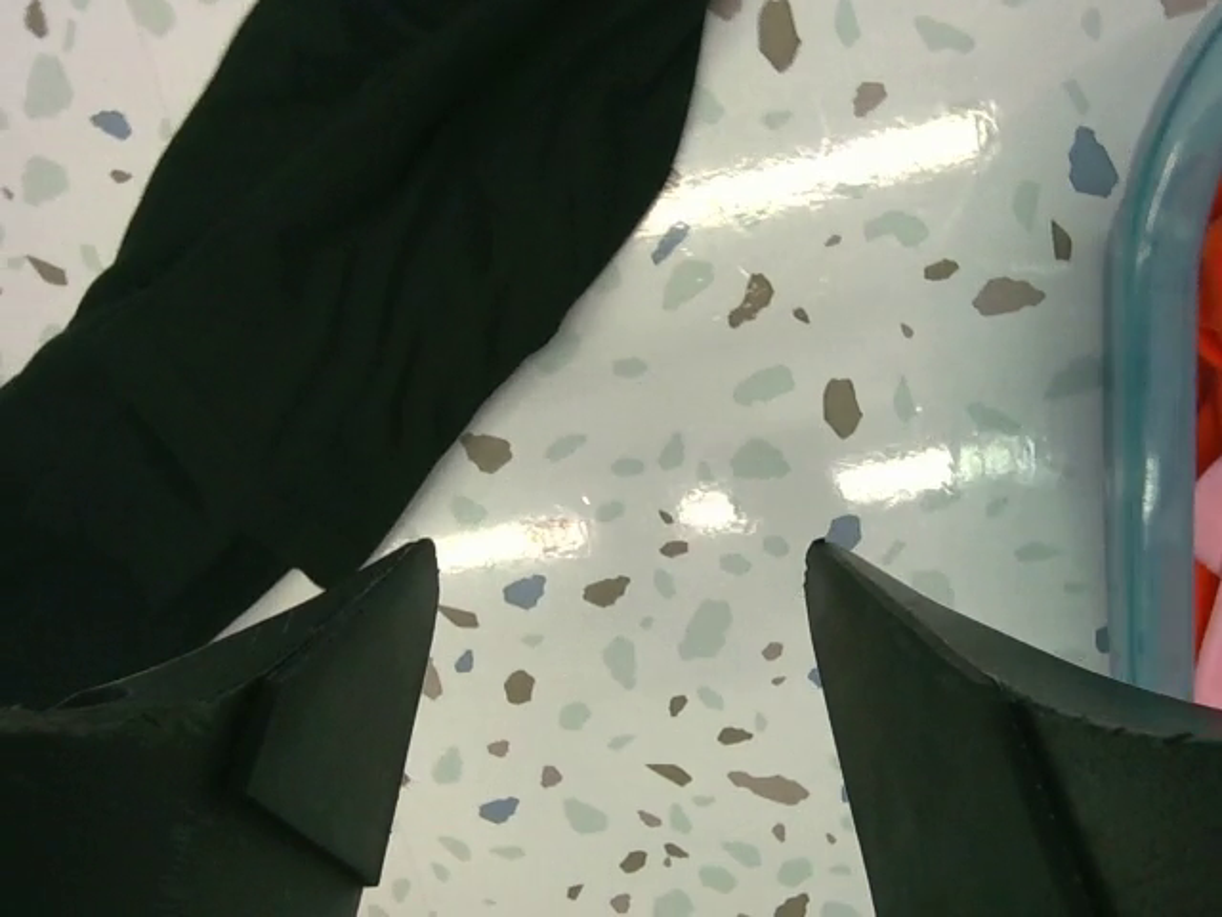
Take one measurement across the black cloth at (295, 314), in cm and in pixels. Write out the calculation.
Actual size ≈ 14.5 cm
Opposite edges: (138, 209), (463, 426)
Size in the image = √((463 - 138)² + (426 - 209)²) = 391 px
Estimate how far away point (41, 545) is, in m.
0.28
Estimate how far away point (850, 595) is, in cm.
12.4
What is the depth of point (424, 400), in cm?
25.9
